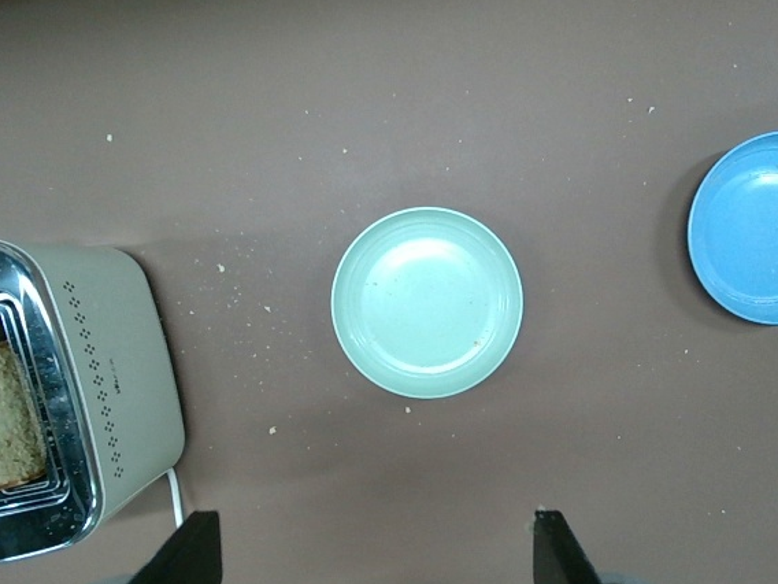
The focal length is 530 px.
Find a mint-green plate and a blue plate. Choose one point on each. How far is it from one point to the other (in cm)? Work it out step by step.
Mint-green plate: pixel (426, 302), depth ≈ 57.0 cm
Blue plate: pixel (771, 226), depth ≈ 55.9 cm
Offset in the image plane ≈ 37.5 cm
Depth offset = 57.0 - 55.9 = 1.1 cm
Straight-line distance = sqrt(offset in the image plane^2 + depth offset^2) = sqrt(37.5^2 + 1.1^2) = 37.5 cm
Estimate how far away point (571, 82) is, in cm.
55.4
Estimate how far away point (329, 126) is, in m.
0.556
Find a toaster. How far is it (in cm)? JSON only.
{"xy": [114, 357], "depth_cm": 46.1}
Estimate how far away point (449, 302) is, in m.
0.569
